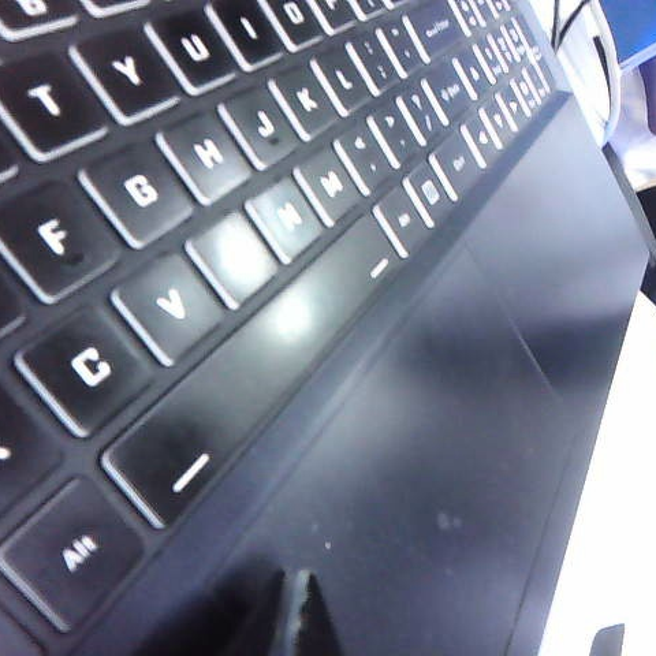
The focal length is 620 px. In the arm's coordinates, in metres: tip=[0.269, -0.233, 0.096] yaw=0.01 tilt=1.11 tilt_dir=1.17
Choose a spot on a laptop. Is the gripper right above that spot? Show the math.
Laptop: pixel (276, 274)
Going straight down, the gripper lands at: (258, 581)
Offset right in the picture ≈ -0.002 m
Offset up in the picture ≈ 0.057 m
Picture right, in the arm's axes = (cos(yaw), sin(yaw)) = (cos(0.01), sin(0.01)) = (1.000, 0.010)
Picture up, in the arm's axes = (-sin(yaw), cos(yaw)) = (-0.010, 1.000)
Move = offset right * picture right + offset up * picture up = -0.002 * (1.000, 0.010) + 0.057 * (-0.010, 1.000) = (-0.003, 0.057) m
Target = tip + move = (0.269, -0.233) + (-0.003, 0.057) = (0.266, -0.176) m
Length of the move = sqrt((-0.003)^2 + 0.057^2) = 0.057 m
Lined up (within 0.02 m)? 0.057 >= 0.02, so no
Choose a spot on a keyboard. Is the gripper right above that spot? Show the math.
Keyboard: pixel (167, 194)
Going straight down, the gripper lands at: (258, 581)
Offset right in the picture ≈ -0.027 m
Offset up in the picture ≈ 0.062 m
Picture right, in the arm's axes = (cos(yaw), sin(yaw)) = (cos(0.01), sin(0.01)) = (1.000, 0.010)
Picture up, in the arm's axes = (-sin(yaw), cos(yaw)) = (-0.010, 1.000)
Move = offset right * picture right + offset up * picture up = -0.027 * (1.000, 0.010) + 0.062 * (-0.010, 1.000) = (-0.028, 0.062) m
Target = tip + move = (0.269, -0.233) + (-0.028, 0.062) = (0.241, -0.171) m
Length of the move = sqrt((-0.028)^2 + 0.062^2) = 0.068 m
Lined up (within 0.02 m)? 0.068 >= 0.02, so no
